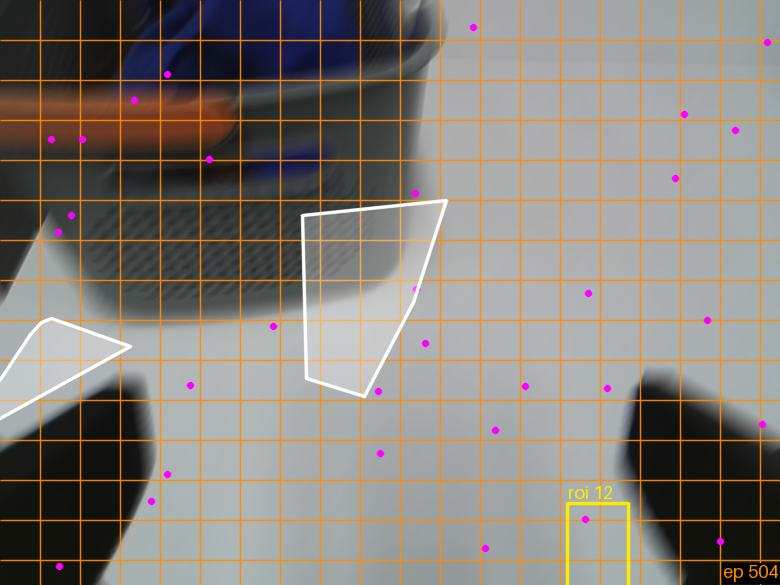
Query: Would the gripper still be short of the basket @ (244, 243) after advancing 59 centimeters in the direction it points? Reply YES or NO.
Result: NO.
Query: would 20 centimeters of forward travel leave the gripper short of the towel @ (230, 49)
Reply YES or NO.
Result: YES.
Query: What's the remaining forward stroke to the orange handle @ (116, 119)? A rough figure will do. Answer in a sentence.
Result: For the fingertips to be even with the orange handle @ (116, 119), the arm must advance 20 centimeters.
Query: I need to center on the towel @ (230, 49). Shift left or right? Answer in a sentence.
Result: The side of the gripper that the towel @ (230, 49) is on is the left.
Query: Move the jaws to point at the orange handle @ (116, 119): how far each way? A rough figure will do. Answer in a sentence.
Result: Pointing the fingers straight at the orange handle @ (116, 119) calls for a shift of 13 centimeters left and 4 centimeters up.
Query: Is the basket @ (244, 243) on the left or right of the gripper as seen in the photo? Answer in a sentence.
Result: Relative to my fingers, the basket @ (244, 243) is on my left.
